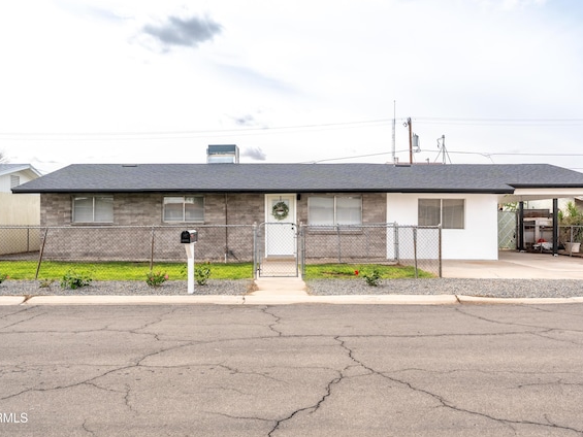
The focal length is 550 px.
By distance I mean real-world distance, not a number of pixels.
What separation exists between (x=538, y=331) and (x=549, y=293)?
4044 mm

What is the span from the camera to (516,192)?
2049 centimetres

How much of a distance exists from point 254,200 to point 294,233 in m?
1.83

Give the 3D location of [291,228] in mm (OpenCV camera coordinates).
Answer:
(-2, 346, 19315)

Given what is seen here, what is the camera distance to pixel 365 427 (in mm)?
4385

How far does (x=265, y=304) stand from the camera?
10.8m

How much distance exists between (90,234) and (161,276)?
827cm

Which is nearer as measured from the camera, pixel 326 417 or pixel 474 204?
pixel 326 417

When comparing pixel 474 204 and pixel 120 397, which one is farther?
pixel 474 204

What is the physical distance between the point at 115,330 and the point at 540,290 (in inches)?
358

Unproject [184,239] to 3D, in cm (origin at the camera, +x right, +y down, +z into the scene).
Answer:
(-223, 44, 1140)

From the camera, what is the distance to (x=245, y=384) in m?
5.48

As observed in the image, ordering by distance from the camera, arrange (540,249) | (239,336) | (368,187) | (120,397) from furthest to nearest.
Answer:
(540,249) → (368,187) → (239,336) → (120,397)

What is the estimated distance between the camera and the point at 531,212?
29.8 meters

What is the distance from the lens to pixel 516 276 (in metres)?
14.7

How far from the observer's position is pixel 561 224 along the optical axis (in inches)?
1080

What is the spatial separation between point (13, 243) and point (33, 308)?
14923 millimetres

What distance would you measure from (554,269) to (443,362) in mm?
12173

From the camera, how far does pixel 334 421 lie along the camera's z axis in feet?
14.8

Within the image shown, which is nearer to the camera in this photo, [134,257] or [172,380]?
[172,380]

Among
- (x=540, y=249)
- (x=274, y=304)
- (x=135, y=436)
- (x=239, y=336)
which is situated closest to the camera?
(x=135, y=436)

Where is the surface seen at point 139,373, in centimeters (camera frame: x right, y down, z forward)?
(-163, 166, 587)

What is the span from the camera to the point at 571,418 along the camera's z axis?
458 centimetres
